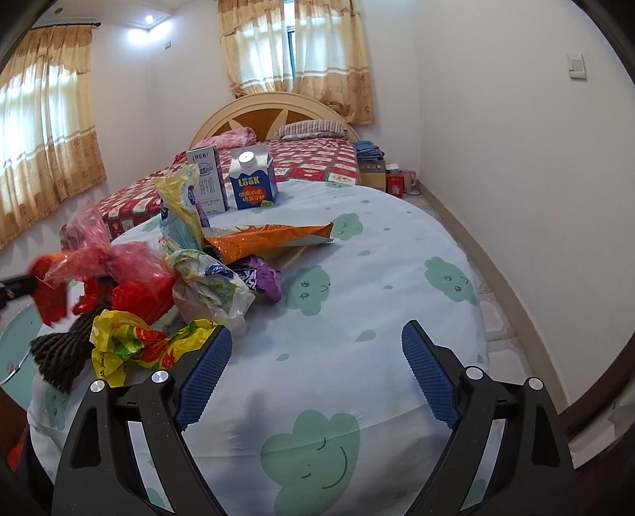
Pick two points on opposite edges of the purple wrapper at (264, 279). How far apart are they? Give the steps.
Actual size ≈ 4.4 cm
Edges: (239, 260), (281, 292)
Size in pixels = sqrt((281 - 239)^2 + (292 - 260)^2) = 53 px
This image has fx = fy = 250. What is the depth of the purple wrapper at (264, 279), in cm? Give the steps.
Depth = focal length * actual size / size in pixels = 250 * 4.4 / 53 = 20.8 cm
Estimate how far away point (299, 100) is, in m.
2.112
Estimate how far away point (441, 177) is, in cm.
177.0
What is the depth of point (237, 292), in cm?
16.2
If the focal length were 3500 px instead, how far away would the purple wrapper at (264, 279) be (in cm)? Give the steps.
Depth = focal length * actual size / size in pixels = 3500 * 4.4 / 53 = 290.6 cm
